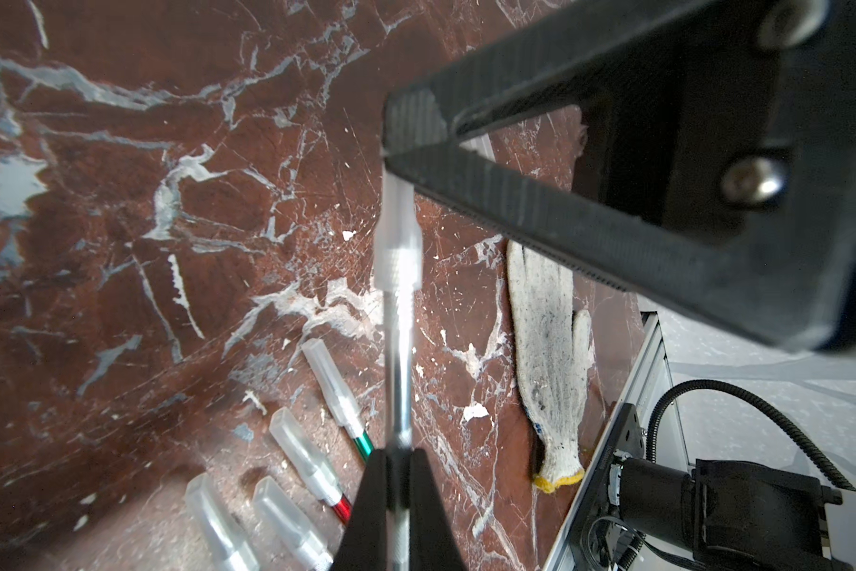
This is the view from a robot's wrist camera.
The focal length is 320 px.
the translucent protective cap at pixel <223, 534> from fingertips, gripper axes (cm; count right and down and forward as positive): -6.3, +4.0, +0.3
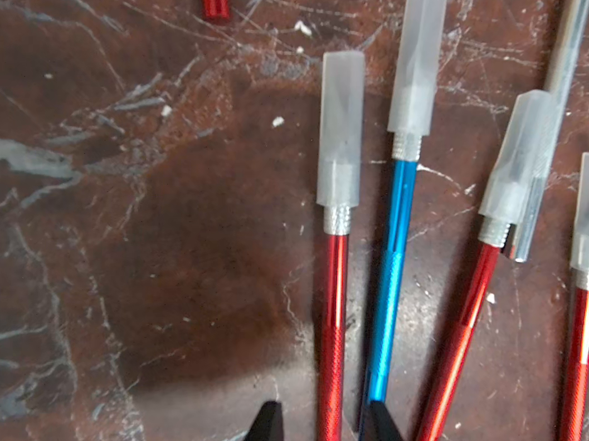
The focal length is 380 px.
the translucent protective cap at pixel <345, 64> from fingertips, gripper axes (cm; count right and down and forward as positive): +0.6, -7.4, +4.8
